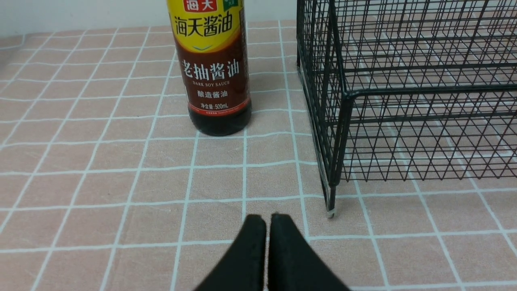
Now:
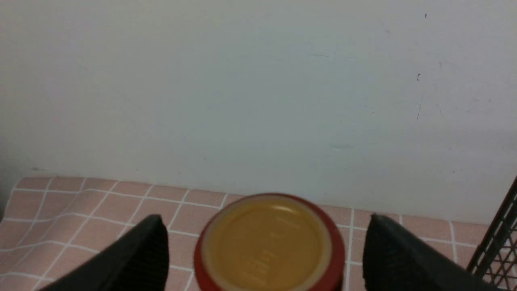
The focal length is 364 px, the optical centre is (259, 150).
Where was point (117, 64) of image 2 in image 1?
out of view
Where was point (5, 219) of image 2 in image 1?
out of view
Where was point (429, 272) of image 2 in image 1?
on the gripper
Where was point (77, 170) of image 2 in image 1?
[16, 26]
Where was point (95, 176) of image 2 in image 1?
[33, 31]
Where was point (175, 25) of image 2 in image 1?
out of view
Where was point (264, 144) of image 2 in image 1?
out of view
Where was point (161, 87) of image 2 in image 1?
out of view
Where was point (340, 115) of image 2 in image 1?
out of view
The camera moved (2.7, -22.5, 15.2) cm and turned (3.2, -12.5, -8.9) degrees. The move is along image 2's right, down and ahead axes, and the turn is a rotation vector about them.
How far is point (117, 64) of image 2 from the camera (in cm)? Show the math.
In image 1: out of view, so can't triangulate
Estimated depth ≈ 34.6 cm
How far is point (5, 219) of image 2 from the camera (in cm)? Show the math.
In image 1: out of view, so can't triangulate
Estimated depth ≈ 44.4 cm
